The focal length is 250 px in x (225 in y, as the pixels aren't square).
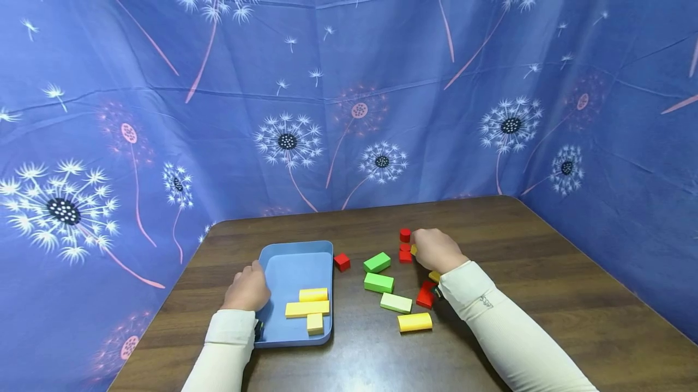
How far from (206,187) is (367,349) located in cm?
63.8

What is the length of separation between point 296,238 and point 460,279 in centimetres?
46.1

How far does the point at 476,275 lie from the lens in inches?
16.49

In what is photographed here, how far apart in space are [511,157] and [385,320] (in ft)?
2.154

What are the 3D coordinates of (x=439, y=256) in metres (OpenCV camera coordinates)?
(0.179, 0.123, 0.465)

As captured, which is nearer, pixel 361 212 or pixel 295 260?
pixel 295 260

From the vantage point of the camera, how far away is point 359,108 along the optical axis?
2.103 feet

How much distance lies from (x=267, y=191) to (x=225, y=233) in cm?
20.6

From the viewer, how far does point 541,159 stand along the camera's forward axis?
31.06 inches

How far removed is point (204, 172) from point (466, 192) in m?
0.826

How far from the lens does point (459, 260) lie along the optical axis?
1.486ft

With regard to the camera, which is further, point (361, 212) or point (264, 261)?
point (361, 212)

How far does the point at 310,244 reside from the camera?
66.7 centimetres

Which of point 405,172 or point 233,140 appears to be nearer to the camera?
point 233,140

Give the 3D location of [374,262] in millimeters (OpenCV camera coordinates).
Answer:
(76, 175, 607)

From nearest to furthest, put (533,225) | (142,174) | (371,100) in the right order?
(142,174) < (371,100) < (533,225)

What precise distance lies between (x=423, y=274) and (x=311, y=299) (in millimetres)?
268

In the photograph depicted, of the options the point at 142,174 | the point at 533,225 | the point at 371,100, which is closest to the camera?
the point at 142,174

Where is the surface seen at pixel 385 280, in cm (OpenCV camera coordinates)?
(9.4, 20.6, 55.8)

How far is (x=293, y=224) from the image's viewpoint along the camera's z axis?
818 millimetres

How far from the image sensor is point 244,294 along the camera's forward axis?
48.5 centimetres

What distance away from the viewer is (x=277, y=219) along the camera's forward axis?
867 mm

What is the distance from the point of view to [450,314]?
49.4 centimetres
